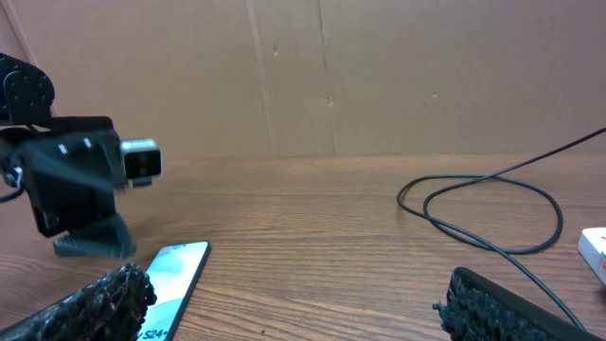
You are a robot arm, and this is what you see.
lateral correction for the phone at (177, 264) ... left
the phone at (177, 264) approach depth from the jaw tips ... 0.237 metres
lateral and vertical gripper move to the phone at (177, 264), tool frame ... 0.161 metres to the left, 0.206 metres down
